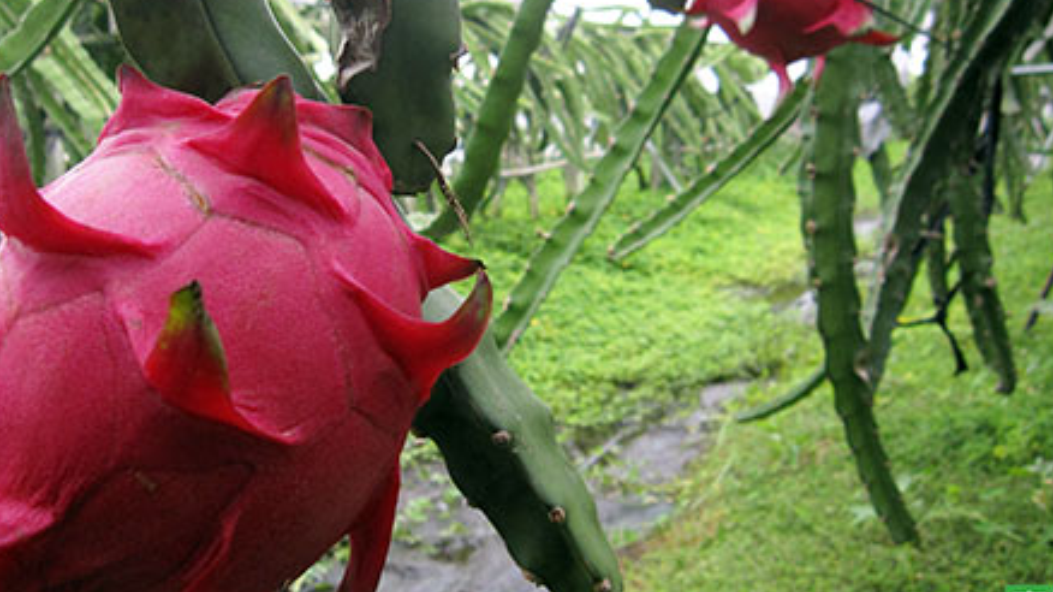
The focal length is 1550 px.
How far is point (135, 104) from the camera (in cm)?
34.6
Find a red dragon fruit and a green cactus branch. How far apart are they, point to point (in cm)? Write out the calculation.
Red dragon fruit: at (183, 379), depth ≈ 30.1 cm
Green cactus branch: at (845, 280), depth ≈ 81.7 cm
Gap in the image plane ≈ 25.7 cm
Depth gap = 81.7 − 30.1 = 51.6 cm
Distance = √(gap in the image plane² + depth gap²) = √(25.7² + 51.6²) = 57.6 cm
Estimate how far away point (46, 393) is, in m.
0.307
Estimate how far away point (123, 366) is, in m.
0.307
